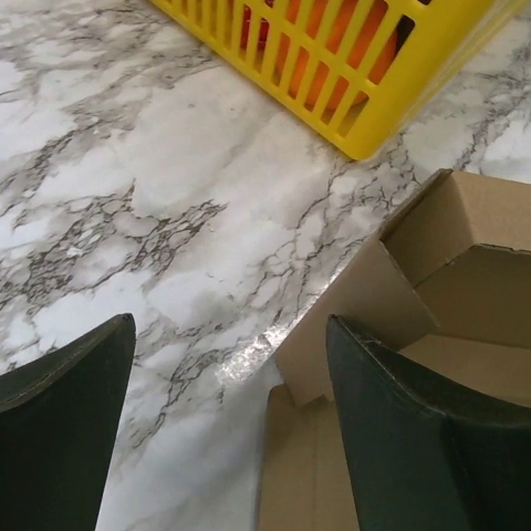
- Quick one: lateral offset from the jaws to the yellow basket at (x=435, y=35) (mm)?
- My estimate is 89 mm to the right.
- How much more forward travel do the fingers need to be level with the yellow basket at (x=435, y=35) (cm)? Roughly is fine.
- About 12 cm, forward only.
